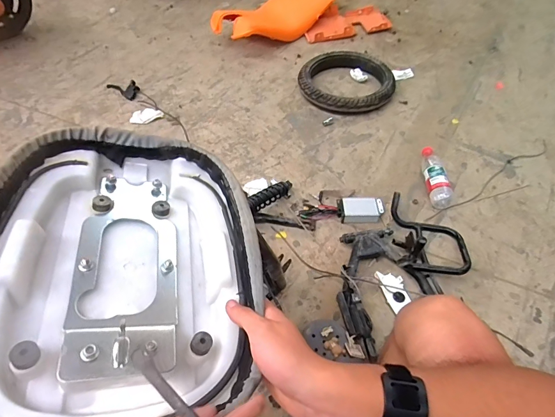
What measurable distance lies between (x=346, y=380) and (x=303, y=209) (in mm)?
733

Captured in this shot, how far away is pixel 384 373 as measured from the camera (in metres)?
0.313

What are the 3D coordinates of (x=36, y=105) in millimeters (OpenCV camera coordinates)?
(-895, -383, 1324)

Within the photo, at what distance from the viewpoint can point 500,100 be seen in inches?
46.65

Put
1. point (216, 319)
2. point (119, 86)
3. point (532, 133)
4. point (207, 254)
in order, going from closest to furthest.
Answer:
point (216, 319) < point (207, 254) < point (532, 133) < point (119, 86)

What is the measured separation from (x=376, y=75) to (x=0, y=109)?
4.562ft

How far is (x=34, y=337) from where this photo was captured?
314mm

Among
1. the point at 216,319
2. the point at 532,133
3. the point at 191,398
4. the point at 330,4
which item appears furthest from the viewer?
the point at 330,4

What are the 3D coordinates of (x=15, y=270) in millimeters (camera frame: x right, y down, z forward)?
(-238, 56, 323)

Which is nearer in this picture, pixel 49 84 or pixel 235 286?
pixel 235 286

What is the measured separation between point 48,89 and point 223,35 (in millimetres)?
733

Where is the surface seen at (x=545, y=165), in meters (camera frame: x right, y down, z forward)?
(0.783, -0.124, 1.041)

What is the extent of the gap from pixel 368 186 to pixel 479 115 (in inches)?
18.21

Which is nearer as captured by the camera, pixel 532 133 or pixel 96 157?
pixel 96 157

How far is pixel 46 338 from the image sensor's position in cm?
31.5

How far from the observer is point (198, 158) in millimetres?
493

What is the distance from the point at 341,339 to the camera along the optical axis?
0.766m

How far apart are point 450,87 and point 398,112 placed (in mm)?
213

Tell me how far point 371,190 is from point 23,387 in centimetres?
94.6

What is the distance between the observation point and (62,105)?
1.320 m

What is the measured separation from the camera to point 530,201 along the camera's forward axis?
988 millimetres

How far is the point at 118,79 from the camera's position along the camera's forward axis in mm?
1401

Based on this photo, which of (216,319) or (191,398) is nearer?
(191,398)
